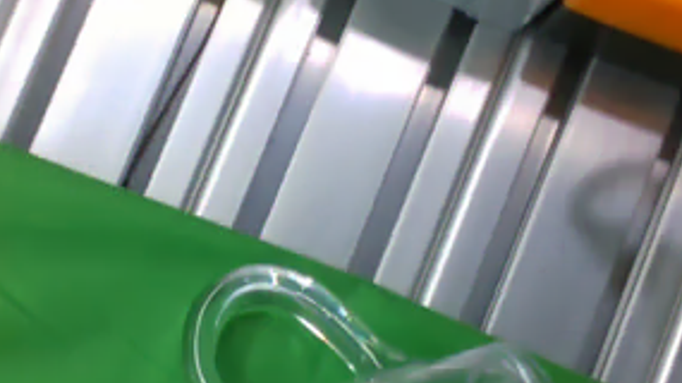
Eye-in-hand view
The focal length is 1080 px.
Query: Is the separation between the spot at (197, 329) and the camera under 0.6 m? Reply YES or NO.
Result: YES
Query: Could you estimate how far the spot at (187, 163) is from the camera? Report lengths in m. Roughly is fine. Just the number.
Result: 0.35
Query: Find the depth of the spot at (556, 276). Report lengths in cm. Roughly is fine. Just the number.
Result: 36
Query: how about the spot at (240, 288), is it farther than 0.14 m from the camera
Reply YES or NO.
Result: YES
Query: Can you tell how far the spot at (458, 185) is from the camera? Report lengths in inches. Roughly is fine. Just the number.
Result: 14
